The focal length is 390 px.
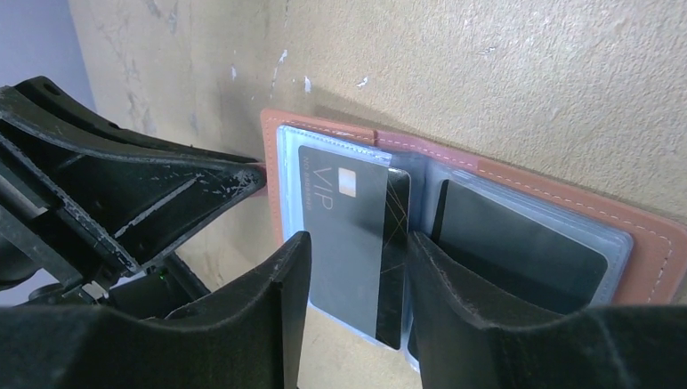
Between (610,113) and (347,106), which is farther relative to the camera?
(347,106)

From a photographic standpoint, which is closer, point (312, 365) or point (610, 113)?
point (610, 113)

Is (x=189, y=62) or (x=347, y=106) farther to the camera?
(x=189, y=62)

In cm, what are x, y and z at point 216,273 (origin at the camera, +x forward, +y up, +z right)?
(36.4, -7.4, -11.8)

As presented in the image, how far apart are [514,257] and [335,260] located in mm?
80

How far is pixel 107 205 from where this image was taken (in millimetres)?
193

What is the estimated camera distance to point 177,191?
203mm

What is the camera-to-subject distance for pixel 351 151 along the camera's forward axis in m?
0.144

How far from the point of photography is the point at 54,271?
0.181 meters

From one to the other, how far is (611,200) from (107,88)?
1.715ft

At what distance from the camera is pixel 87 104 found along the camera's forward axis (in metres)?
0.577

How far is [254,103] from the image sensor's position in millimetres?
223

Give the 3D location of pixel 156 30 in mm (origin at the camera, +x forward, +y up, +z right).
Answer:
(303, 126, -144)

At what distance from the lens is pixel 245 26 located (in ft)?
0.683

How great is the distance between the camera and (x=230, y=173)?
8.20 inches

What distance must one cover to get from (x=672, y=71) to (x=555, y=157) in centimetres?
3.2

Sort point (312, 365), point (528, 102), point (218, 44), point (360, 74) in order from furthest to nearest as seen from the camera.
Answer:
point (312, 365) > point (218, 44) > point (360, 74) > point (528, 102)

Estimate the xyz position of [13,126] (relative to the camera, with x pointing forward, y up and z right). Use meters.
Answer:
(0.166, 0.028, -0.137)

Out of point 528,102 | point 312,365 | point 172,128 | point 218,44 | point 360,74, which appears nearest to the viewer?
point 528,102

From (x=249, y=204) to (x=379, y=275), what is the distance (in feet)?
0.454

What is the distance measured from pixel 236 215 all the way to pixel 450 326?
0.242 m

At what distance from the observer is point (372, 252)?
0.507ft
